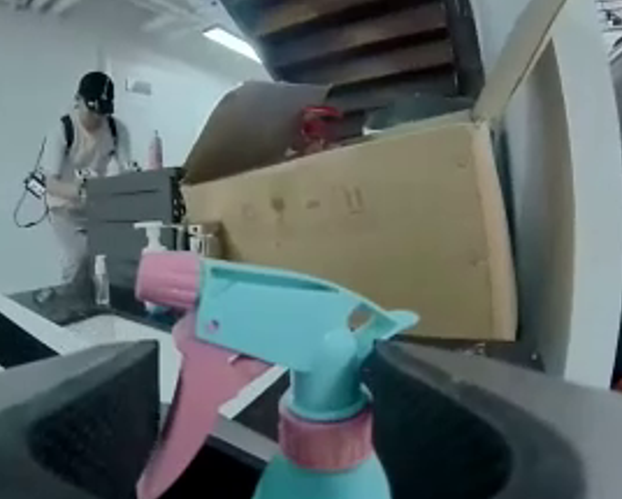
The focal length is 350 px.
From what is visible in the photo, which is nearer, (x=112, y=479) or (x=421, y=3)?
(x=112, y=479)

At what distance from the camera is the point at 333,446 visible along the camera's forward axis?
115 mm

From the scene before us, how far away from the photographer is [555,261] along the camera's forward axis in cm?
70.0

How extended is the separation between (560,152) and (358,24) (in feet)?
5.655

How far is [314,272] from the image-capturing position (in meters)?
0.537

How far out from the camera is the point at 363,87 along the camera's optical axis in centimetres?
224.2

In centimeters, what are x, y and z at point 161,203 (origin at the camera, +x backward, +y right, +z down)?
(-96.8, -44.0, -12.8)

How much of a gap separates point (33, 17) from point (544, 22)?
2.902 metres

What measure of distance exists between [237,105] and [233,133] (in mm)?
68

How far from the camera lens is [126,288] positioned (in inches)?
30.02

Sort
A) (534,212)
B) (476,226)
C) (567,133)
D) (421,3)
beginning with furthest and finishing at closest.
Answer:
(421,3)
(534,212)
(567,133)
(476,226)

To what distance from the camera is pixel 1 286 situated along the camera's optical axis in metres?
1.751

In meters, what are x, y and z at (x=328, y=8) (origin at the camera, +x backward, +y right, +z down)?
(-1.680, 0.132, -1.341)

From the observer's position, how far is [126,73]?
8.014ft

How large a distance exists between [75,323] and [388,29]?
2076 millimetres

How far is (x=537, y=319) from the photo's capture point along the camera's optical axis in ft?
3.069

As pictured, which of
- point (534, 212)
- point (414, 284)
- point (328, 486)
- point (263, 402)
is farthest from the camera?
point (534, 212)

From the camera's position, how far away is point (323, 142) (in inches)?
36.20

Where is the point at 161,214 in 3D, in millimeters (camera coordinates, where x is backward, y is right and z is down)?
(-974, -441, -94)

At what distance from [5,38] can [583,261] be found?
9.829ft

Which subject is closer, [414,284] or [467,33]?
[414,284]

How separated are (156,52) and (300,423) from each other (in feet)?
11.315

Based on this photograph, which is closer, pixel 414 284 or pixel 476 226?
pixel 476 226
